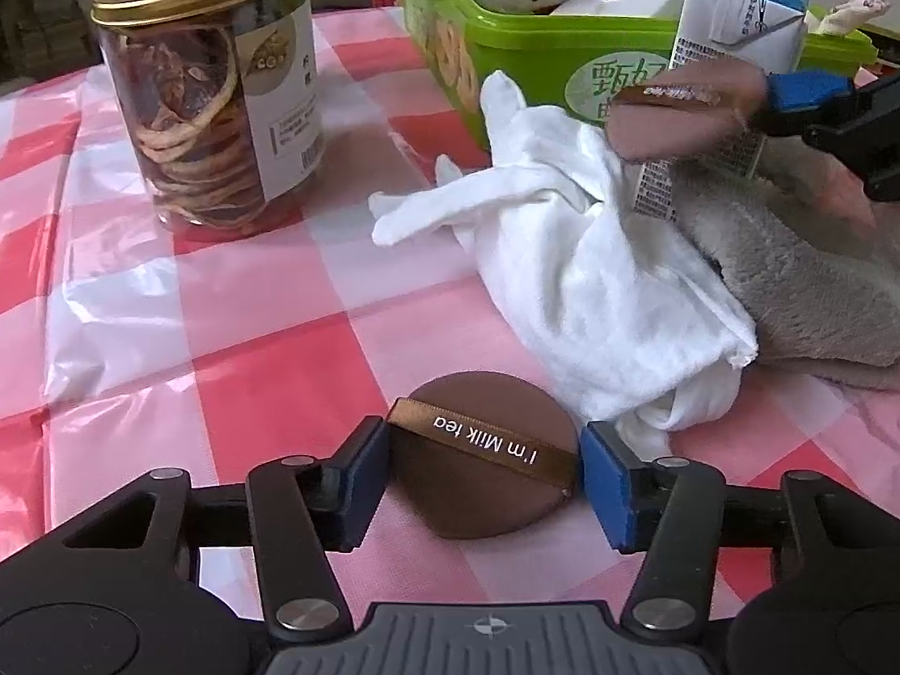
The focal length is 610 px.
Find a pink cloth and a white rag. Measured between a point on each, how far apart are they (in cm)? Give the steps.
Pink cloth: pixel (39, 351), depth ≈ 17.1 cm
White rag: pixel (645, 343), depth ≈ 15.2 cm
Offset in the image plane ≈ 20.0 cm
Depth offset = 17.1 - 15.2 = 1.9 cm
Distance = sqrt(offset in the image plane^2 + depth offset^2) = sqrt(20.0^2 + 1.9^2) = 20.1 cm
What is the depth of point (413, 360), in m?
0.184
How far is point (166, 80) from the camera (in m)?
0.170
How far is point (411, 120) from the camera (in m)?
0.283
